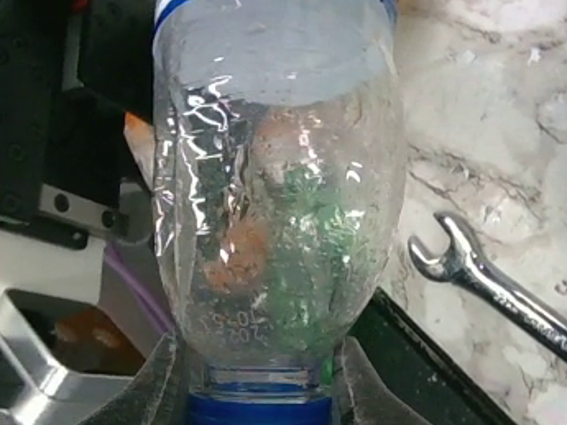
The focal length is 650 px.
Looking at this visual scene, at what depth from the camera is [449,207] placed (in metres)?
0.405

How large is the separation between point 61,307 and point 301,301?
11.2 cm

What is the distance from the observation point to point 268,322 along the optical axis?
0.395 feet

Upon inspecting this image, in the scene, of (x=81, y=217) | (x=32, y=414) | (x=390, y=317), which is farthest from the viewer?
(x=390, y=317)

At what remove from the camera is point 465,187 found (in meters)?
0.398

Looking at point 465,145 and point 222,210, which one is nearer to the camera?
point 222,210

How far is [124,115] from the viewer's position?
0.232 metres

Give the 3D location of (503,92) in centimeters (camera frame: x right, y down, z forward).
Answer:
(12.9, -7.0, 38.0)

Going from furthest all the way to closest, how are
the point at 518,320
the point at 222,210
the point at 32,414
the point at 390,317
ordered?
the point at 390,317 > the point at 518,320 > the point at 32,414 > the point at 222,210

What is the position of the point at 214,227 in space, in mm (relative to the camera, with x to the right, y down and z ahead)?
(-13, 3, 119)

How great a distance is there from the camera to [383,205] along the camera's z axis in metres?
0.126

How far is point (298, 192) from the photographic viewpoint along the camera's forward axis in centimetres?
11.7

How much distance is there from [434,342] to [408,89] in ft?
0.543

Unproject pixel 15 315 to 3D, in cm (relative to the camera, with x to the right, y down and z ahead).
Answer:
(-7.7, 3.0, 18.4)

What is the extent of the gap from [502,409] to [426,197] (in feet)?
0.464

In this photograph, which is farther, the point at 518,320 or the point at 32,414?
the point at 518,320

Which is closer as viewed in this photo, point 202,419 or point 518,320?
point 202,419

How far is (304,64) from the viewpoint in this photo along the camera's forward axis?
12.1 centimetres

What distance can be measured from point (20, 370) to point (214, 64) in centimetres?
10.8

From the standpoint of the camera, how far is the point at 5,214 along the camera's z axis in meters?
0.179

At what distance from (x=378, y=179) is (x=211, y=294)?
3.9cm

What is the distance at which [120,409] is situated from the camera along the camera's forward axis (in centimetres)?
10.2

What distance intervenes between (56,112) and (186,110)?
10.4 centimetres
